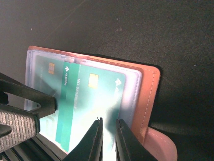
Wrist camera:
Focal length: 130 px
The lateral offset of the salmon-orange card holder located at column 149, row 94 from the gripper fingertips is 0.026 m right.
